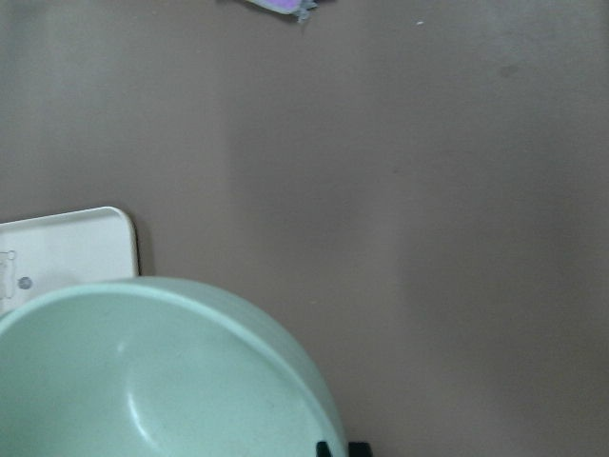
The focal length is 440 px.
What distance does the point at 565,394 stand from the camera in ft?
1.001

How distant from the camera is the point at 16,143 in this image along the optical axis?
52.0 cm

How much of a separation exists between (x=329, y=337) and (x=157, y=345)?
20.1 cm

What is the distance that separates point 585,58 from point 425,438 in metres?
0.301

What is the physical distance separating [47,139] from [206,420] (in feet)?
1.437

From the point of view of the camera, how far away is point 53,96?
49.8 centimetres

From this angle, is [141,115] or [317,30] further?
[141,115]

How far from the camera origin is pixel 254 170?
40.0 cm

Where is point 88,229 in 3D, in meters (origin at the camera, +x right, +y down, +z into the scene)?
(-0.232, 0.003, 0.472)

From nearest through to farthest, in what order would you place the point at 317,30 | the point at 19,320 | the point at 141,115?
the point at 19,320 → the point at 317,30 → the point at 141,115

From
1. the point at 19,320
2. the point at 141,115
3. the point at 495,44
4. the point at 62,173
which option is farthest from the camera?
the point at 62,173

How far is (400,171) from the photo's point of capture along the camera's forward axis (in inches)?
13.80

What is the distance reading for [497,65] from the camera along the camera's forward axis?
12.81 inches

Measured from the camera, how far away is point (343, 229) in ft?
1.204

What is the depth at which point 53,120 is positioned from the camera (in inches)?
19.58

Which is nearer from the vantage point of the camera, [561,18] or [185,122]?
[561,18]

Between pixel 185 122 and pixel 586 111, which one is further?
pixel 185 122

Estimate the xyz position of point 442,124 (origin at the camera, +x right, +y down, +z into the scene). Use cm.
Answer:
(10.7, -7.9, 33.9)

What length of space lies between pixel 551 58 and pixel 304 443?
0.303 meters

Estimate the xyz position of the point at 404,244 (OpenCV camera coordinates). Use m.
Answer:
(0.079, 0.014, 0.348)

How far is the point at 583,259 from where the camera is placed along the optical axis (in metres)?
0.303

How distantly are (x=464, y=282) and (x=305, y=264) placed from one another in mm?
129

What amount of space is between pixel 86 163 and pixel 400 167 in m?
0.339
